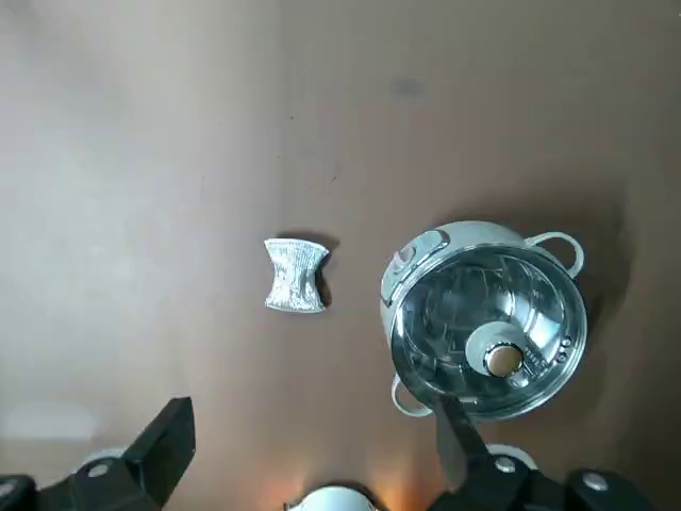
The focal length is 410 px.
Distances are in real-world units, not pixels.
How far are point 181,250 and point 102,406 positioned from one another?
329 millimetres

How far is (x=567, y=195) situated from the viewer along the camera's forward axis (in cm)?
58.6

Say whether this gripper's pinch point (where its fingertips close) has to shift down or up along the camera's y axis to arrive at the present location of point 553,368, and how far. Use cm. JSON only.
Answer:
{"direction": "down", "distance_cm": 8.9}

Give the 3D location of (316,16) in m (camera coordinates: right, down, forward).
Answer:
(-0.033, -0.315, 0.536)

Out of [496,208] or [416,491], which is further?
[416,491]

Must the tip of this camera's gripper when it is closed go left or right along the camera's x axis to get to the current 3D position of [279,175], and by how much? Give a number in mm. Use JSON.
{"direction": "left", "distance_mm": 82}

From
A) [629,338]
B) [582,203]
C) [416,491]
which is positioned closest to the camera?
[582,203]

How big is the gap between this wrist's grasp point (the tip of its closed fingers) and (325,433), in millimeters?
611

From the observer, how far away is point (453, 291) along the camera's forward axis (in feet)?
2.024

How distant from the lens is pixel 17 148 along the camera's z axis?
1.958ft

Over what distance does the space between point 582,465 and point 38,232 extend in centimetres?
97.6

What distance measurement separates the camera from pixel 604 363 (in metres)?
0.655

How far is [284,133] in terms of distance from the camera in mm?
578

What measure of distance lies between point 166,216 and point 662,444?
89.1 centimetres

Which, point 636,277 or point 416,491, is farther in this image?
point 416,491

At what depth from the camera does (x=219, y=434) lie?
0.720m

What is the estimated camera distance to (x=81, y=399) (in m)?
0.709

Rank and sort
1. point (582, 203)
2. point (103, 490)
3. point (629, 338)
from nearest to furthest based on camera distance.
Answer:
point (103, 490), point (582, 203), point (629, 338)

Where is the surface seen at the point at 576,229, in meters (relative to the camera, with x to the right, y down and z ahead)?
(0.342, -0.041, 0.598)

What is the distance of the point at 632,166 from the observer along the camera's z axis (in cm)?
57.1

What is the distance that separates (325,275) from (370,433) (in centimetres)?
29.7

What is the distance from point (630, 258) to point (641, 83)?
0.243 m

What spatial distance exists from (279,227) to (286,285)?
0.089m

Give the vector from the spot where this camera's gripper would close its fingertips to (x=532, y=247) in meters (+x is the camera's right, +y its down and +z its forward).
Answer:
(0.238, -0.066, 0.339)

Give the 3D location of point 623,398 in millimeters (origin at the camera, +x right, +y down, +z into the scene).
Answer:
(462, 232, 671)

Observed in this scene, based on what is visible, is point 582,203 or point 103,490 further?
point 582,203

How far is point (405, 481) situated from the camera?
28.87 inches
